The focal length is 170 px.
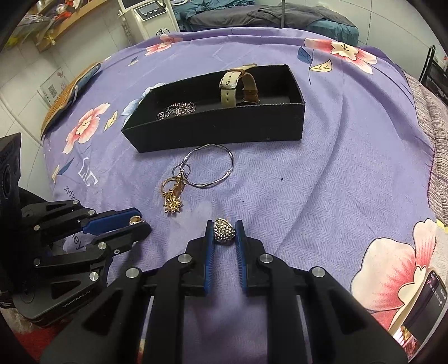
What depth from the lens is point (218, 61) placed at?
0.974 ft

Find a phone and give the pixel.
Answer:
[426,311]

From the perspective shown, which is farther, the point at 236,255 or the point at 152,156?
the point at 152,156

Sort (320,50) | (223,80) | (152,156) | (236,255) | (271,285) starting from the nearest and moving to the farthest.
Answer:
1. (271,285)
2. (236,255)
3. (223,80)
4. (152,156)
5. (320,50)

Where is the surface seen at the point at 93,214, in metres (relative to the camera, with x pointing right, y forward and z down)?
(-0.116, 0.121, 0.030)

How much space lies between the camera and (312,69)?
0.212 metres

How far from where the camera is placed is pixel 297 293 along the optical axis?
63 millimetres

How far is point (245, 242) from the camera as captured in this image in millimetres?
94

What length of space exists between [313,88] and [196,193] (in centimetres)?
20.0

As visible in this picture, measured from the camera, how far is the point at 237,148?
164 millimetres

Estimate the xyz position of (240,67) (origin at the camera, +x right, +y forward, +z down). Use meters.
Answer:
(0.019, 0.153, -0.121)

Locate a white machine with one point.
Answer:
(151, 14)

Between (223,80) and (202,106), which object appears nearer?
(223,80)

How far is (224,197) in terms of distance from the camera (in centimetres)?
14.0

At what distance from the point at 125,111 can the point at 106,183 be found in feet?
0.575

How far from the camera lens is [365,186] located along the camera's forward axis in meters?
0.105

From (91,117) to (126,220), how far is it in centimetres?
35.1

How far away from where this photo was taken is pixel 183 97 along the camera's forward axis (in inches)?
8.77

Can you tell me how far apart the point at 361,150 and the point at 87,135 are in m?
0.454
